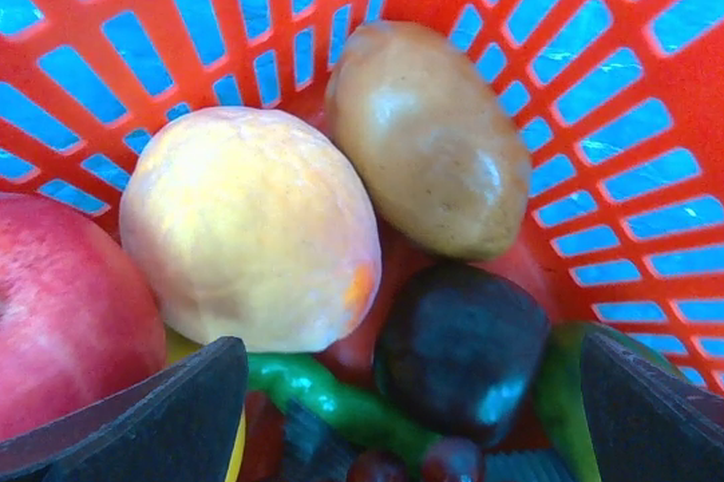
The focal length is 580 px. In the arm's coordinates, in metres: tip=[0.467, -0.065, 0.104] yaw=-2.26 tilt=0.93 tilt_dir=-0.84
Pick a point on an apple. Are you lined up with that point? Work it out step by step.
Apple: pixel (2, 317)
Going straight down, the gripper lands at: (385, 338)
Error right in the picture ≈ -0.089 m
Error up in the picture ≈ 0.010 m
Picture right, in the arm's axes = (cos(yaw), sin(yaw)) = (cos(-2.26), sin(-2.26)) = (-0.636, -0.772)
Picture up, in the arm's axes = (-sin(yaw), cos(yaw)) = (0.772, -0.636)
Move = error right × picture right + error up × picture up = -0.089 × (-0.636, -0.772) + 0.010 × (0.772, -0.636) = (0.064, 0.062) m
Target = tip + move = (0.467, -0.065) + (0.064, 0.062) = (0.531, -0.003) m
Length of the move = √(0.064² + 0.062²) = 0.089 m
Lined up (within 0.02 m)? 0.089 ≥ 0.02, so no
